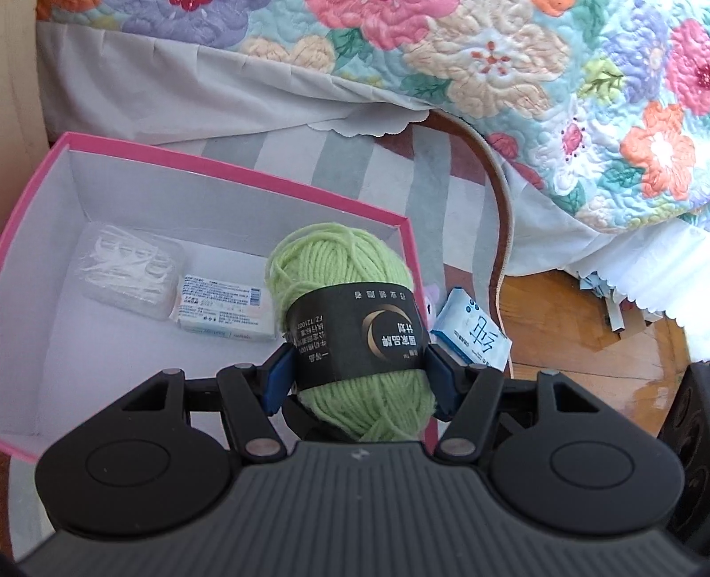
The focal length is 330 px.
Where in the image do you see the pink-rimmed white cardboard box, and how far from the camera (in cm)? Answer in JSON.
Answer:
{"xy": [248, 175], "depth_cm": 21.4}

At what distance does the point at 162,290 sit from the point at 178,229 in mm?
61

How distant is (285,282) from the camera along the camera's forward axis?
0.488ft

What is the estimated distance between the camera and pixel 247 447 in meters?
0.060

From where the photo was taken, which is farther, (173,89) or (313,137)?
(313,137)

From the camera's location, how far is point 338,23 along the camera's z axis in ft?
0.903

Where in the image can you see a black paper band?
[355, 328]

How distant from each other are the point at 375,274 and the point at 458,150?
334 mm

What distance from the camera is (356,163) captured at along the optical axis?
402 millimetres

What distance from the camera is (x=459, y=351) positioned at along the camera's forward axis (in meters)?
0.365

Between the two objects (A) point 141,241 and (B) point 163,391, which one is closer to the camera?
(B) point 163,391

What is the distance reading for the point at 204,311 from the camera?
0.775ft

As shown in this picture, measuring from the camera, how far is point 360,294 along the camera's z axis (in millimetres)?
136

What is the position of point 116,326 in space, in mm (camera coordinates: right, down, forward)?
(-192, 42, 211)

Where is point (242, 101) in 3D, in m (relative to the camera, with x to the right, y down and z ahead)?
(-0.122, -0.182, 0.304)

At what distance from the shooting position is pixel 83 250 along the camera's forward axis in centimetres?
20.1

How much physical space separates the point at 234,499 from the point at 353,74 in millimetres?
380

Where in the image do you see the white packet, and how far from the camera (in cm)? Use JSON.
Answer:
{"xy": [222, 313], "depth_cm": 24.3}

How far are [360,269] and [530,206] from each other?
0.369 meters

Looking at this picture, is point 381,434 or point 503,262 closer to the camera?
point 381,434
